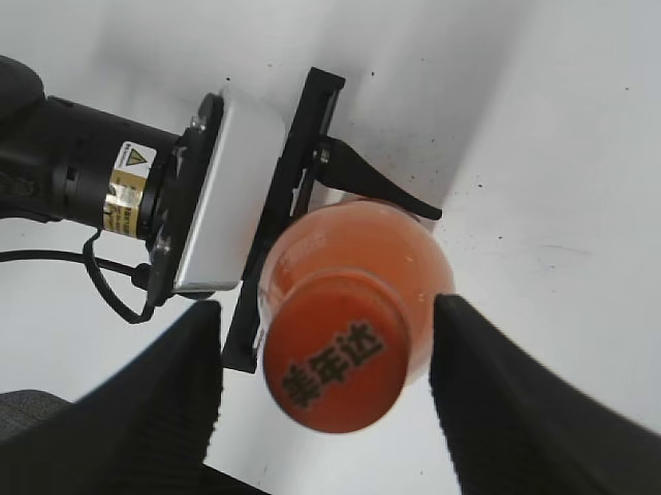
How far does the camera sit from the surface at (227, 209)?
17 cm or so.
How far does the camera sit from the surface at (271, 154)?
17 cm or so.
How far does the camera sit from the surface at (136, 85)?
35 cm or so.
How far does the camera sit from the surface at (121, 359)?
38 cm or so.
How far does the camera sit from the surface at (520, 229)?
31 cm or so.
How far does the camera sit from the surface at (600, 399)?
32 cm or so.
